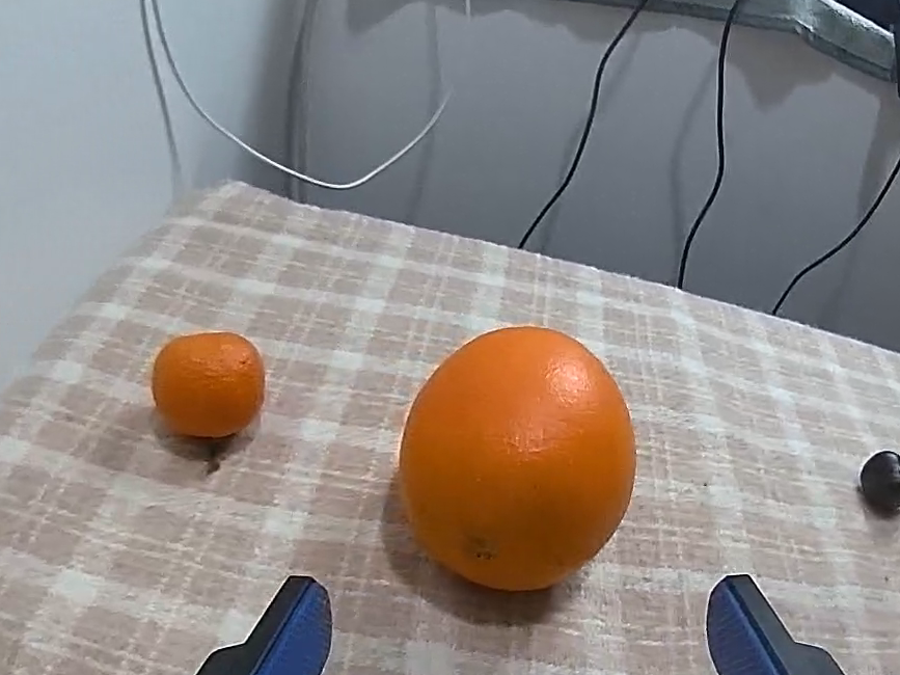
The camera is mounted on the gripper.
Input: How far off is the big orange at [518, 446] from the small dark round fruit at [887, 483]? Reply in plain English.
Output: Between the small dark round fruit at [887, 483] and the big orange at [518, 446], the distance is 7 inches.
Input: Does the big orange at [518, 446] measure less than 1 inch from side to side? Answer yes or no.
Output: no
Input: Which sits closer to the camera, the big orange at [518, 446] or the small dark round fruit at [887, 483], in this frame? Reply in plain English.
Output: Of the big orange at [518, 446] and the small dark round fruit at [887, 483], the shallower in depth is the big orange.
